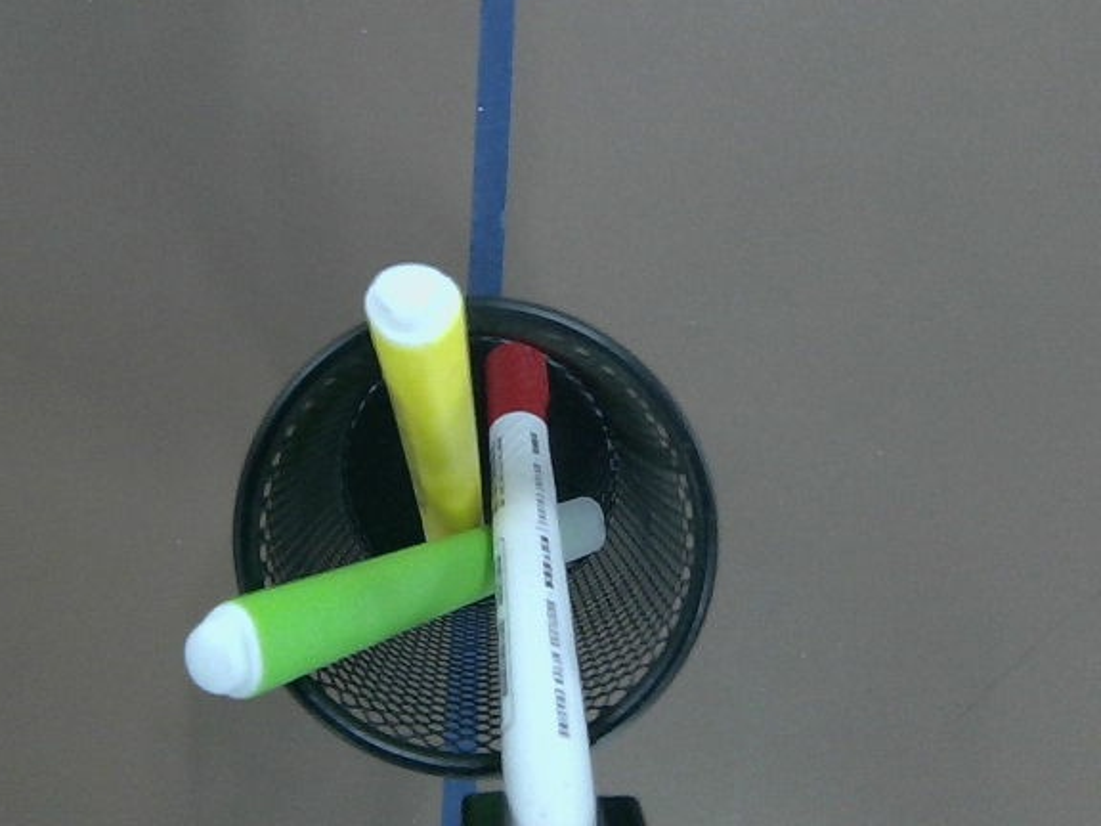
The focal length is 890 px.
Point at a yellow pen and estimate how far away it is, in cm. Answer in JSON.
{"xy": [415, 304], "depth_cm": 14.5}
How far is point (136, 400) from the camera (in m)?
0.263
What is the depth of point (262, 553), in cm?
17.8
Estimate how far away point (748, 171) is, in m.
0.262
